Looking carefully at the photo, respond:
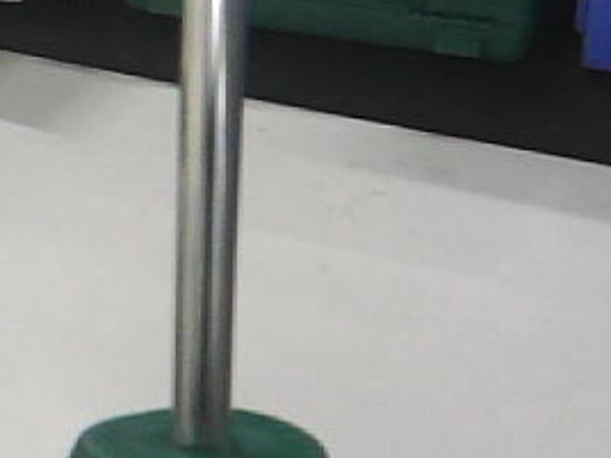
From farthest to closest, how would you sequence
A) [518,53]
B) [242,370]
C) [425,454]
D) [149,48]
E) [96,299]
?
[149,48]
[518,53]
[96,299]
[242,370]
[425,454]

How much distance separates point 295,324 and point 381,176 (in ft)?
0.545

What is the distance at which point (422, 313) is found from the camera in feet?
2.396

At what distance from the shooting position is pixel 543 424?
657mm

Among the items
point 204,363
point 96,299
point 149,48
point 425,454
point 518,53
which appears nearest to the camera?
point 204,363

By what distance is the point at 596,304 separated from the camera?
734 mm

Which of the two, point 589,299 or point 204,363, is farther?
point 589,299

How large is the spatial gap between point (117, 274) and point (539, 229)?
29.0cm

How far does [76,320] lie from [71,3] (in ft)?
1.217

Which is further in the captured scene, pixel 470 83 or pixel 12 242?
pixel 470 83

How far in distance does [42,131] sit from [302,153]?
214mm

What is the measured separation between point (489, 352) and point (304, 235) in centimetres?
16.1

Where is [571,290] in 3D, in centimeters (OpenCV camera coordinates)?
(16.9, 4.0, 74.4)

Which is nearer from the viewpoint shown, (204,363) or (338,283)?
(204,363)

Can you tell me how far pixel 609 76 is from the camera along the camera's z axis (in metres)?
0.864

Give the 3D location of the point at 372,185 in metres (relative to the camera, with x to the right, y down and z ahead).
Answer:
(0.048, -0.031, 0.833)

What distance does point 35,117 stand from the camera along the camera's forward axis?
3.018 ft

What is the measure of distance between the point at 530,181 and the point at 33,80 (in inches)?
16.75

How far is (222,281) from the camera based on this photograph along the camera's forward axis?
0.112 m

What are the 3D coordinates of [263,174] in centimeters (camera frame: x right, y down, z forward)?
(-3.2, -4.1, 85.0)

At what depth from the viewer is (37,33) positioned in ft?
3.259

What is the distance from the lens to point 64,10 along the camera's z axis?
3.254 ft

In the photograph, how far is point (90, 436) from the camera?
4.39 inches
